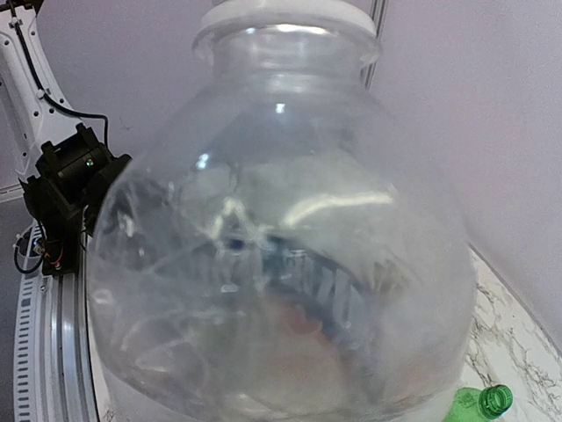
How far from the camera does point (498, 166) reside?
47.5 cm

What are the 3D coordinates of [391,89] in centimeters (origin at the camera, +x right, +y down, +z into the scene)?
(30.5, -30.9, 70.6)

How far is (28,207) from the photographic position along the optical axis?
379 mm

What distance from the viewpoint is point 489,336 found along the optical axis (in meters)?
0.385

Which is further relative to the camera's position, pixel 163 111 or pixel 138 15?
pixel 163 111

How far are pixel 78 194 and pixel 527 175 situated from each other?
0.688 metres

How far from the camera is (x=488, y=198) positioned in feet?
1.669

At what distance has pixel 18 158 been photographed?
33.0 cm

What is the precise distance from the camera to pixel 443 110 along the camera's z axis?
573mm

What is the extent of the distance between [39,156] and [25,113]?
0.168 feet

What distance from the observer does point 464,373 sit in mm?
339

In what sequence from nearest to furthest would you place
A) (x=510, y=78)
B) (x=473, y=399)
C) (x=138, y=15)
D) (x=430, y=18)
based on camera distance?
(x=473, y=399) < (x=510, y=78) < (x=138, y=15) < (x=430, y=18)

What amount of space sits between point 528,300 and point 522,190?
8.62 inches

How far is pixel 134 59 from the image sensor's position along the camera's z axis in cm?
52.8

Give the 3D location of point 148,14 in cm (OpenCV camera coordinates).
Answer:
(-24.6, -38.2, 47.9)

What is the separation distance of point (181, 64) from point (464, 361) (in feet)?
2.479

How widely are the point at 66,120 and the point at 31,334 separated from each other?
310mm

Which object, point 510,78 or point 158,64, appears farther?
point 158,64

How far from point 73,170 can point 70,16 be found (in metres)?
0.403

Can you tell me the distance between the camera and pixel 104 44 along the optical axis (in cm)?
48.0

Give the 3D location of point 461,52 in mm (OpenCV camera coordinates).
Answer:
(388, -322, 485)

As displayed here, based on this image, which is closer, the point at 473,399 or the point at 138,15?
the point at 473,399

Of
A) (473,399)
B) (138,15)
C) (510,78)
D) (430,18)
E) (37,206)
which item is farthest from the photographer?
(430,18)
